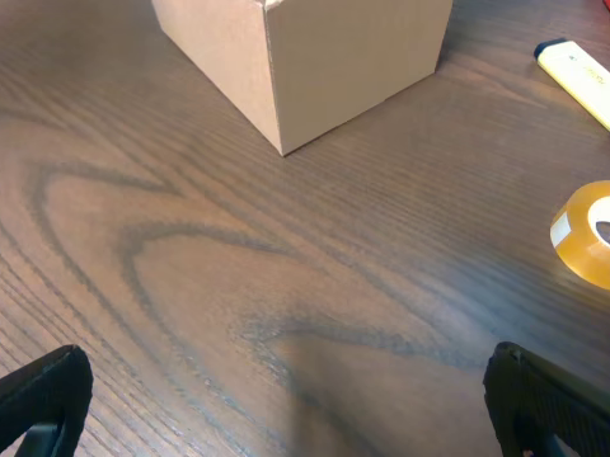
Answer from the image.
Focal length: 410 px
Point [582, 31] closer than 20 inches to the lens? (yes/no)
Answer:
Yes.
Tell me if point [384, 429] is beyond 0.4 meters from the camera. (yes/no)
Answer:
No.
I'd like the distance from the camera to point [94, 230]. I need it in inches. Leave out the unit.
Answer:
9.5
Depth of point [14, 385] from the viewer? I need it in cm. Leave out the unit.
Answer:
7.0
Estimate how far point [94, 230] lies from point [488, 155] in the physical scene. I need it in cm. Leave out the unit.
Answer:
24.4
